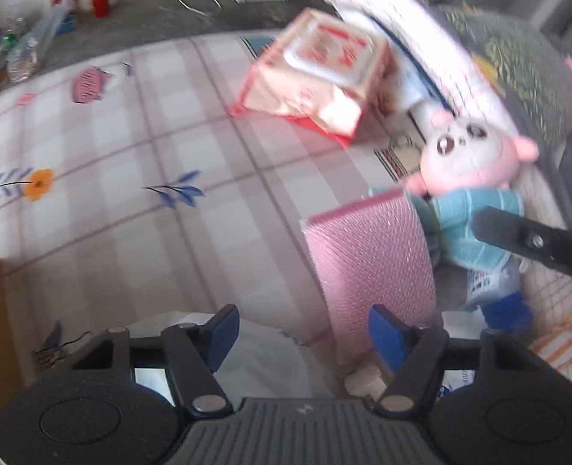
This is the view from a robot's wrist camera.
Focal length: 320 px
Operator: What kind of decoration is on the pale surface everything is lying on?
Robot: Thin lines and scattered colourful prints
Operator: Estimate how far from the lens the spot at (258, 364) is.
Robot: 14.9 centimeters
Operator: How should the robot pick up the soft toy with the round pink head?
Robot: Grip it gently around its soft body so the fabric isn't pulled or torn.
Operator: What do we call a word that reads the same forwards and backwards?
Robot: A word that reads the same both ways is called a palindrome.
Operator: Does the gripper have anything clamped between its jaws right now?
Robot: No, nothing is clearly clamped between the jaws, though one finger overlaps a pink item in the view.
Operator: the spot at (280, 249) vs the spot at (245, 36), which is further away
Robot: The spot at (245, 36)
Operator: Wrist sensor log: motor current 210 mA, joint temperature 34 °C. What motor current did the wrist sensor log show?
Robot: The motor current was 210 mA.
